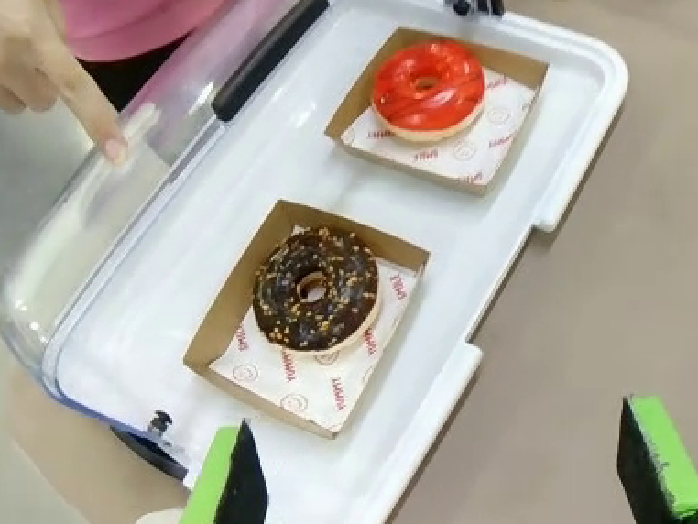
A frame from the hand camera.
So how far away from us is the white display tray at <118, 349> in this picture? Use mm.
~486 mm.

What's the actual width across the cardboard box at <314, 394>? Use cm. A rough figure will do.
~12 cm.

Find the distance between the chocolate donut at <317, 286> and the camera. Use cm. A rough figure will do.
~46 cm.

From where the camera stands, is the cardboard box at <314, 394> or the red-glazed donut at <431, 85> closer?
The cardboard box.

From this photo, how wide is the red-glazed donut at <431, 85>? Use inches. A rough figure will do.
~3 in.

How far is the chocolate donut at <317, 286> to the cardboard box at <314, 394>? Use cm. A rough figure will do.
~8 cm.

